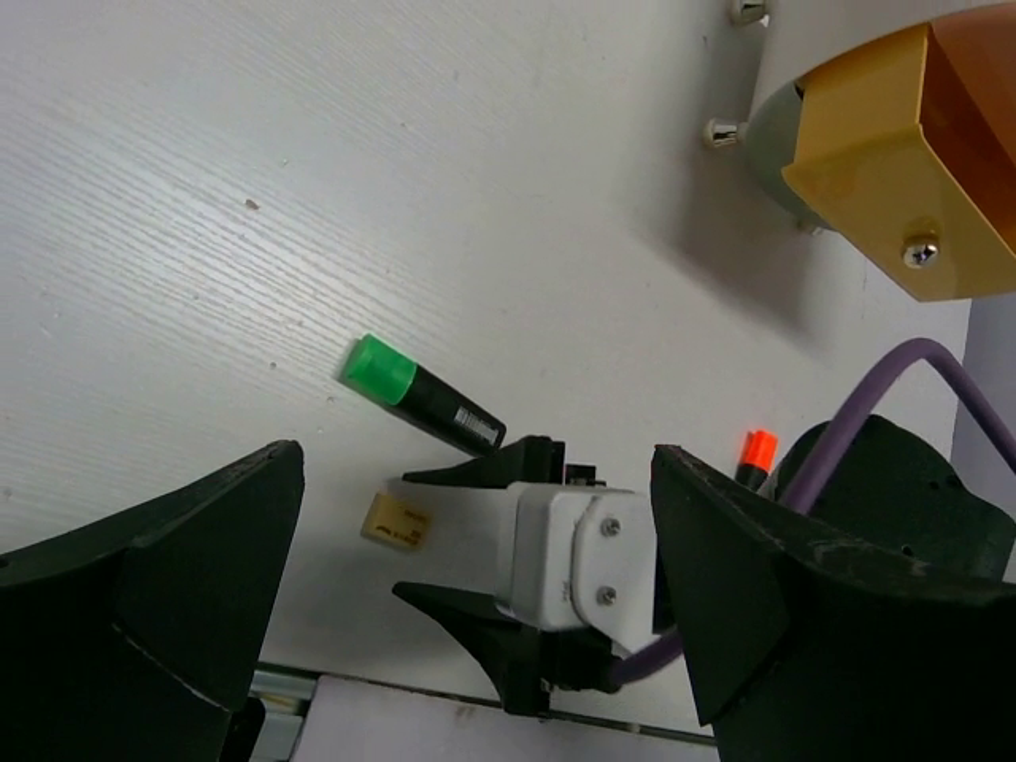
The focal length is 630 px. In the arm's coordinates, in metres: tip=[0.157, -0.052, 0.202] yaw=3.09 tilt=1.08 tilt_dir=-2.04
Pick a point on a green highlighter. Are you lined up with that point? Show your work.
Green highlighter: at (378, 372)
Spot straight below the gripper: (249, 437)
Offset right in the image ≈ 0.060 m
Offset up in the image ≈ 0.034 m
Image right, in the arm's axes = (cos(yaw), sin(yaw)) = (cos(3.09), sin(3.09)) = (-0.999, 0.052)
Image up, in the arm's axes = (-sin(yaw), cos(yaw)) = (-0.052, -0.999)
Move = offset right * image right + offset up * image up = 0.060 * (-0.999, 0.052) + 0.034 * (-0.052, -0.999) = (-0.062, -0.031) m
Target = tip + move = (0.157, -0.052) + (-0.062, -0.031) = (0.095, -0.083) m
Length of the move = sqrt((-0.062)^2 + (-0.031)^2) = 0.069 m
Lined up (within 0.02 m)? 0.069 >= 0.02, so no
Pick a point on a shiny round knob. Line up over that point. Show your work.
Shiny round knob: at (923, 250)
Spot straight below the gripper: (249, 437)
Offset right in the image ≈ 0.389 m
Offset up in the image ≈ 0.123 m
Image right, in the arm's axes = (cos(yaw), sin(yaw)) = (cos(3.09), sin(3.09)) = (-0.999, 0.052)
Image up, in the arm's axes = (-sin(yaw), cos(yaw)) = (-0.052, -0.999)
Move = offset right * image right + offset up * image up = 0.389 * (-0.999, 0.052) + 0.123 * (-0.052, -0.999) = (-0.395, -0.103) m
Target = tip + move = (0.157, -0.052) + (-0.395, -0.103) = (-0.238, -0.155) m
Length of the move = sqrt((-0.395)^2 + (-0.103)^2) = 0.408 m
Lined up already (within 0.02 m)? 0.408 >= 0.02, so no
